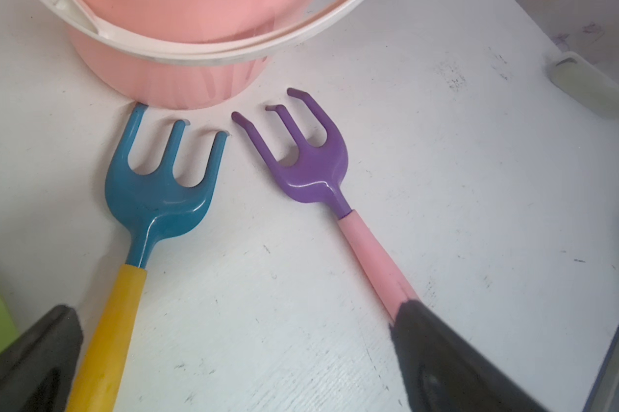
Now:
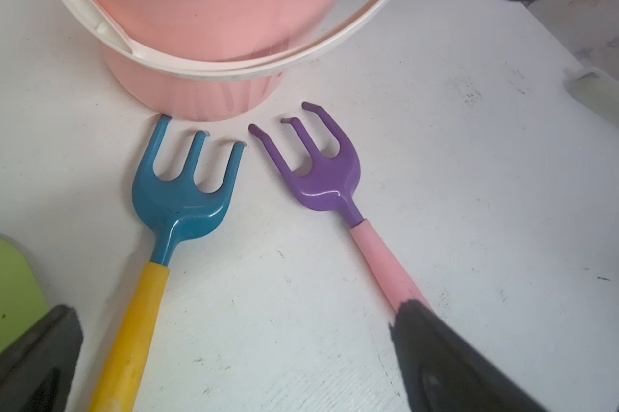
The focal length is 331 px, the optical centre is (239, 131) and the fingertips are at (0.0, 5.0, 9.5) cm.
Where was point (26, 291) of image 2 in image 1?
out of view
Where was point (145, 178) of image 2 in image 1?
[119, 173]
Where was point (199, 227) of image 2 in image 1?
[179, 224]
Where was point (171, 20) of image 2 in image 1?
out of view
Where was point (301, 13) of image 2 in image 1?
out of view
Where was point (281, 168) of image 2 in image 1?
[266, 158]
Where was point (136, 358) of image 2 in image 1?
[111, 371]
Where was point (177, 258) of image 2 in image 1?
[155, 258]
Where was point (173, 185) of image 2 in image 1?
[151, 179]
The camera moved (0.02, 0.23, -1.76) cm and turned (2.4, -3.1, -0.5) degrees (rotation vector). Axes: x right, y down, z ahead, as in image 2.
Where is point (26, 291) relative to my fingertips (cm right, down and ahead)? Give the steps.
Match in image 1: out of view, so can't triangulate
Estimated depth ≈ 19.9 cm
Right of the camera ≈ -12.8 cm
Down from the camera ≈ 9.1 cm
From the fingertips = (right, down, depth) − fingertips = (-12.8, 9.1, 19.9) − (0.0, 5.0, 9.5) = (-12.8, 4.1, 10.4) cm
Would closing now pinch that exact spot? no
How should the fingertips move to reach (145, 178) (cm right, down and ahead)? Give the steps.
Match in image 1: (119, 173)
Lens distortion: small
Without the rotation = (119, 173) rotated by (-2.4, 3.1, 0.5) degrees = (138, 185)
Shift in x = 138 − 145 = -7 px, too small to triangulate
Estimated depth ≈ 23.8 cm
Right of the camera ≈ -6.8 cm
Down from the camera ≈ 3.2 cm
From the fingertips = (right, down, depth) − fingertips = (-6.8, 3.2, 23.8) − (0.0, 5.0, 9.5) = (-6.8, -1.8, 14.3) cm
Would closing now pinch that exact spot? no
